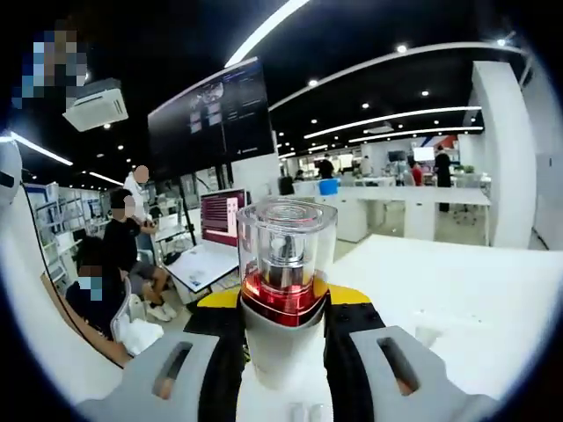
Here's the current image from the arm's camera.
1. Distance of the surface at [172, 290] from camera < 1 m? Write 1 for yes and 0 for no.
0
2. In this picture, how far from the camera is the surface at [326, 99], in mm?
about 3542 mm
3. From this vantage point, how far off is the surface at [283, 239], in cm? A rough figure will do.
about 7 cm
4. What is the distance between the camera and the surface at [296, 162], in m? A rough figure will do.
about 5.53 m
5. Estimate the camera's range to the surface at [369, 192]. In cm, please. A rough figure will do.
about 287 cm
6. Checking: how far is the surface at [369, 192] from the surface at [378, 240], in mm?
about 2074 mm
